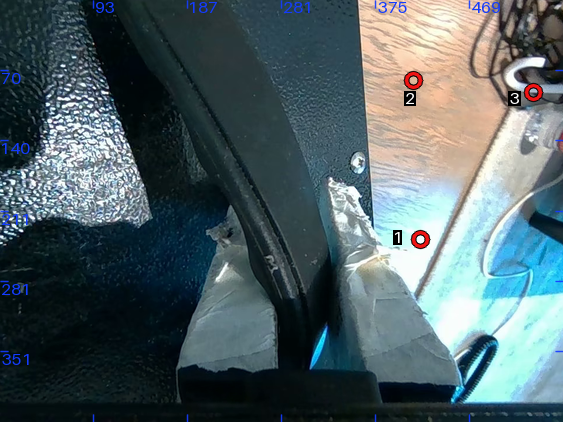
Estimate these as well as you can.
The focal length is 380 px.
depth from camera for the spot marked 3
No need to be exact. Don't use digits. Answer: Sixty-seven centimetres
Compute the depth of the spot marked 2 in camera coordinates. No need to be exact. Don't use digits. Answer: Fifty-four centimetres
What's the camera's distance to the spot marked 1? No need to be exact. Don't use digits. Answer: Sixty-nine centimetres
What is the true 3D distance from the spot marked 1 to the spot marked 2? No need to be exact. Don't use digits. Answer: Twenty-nine centimetres
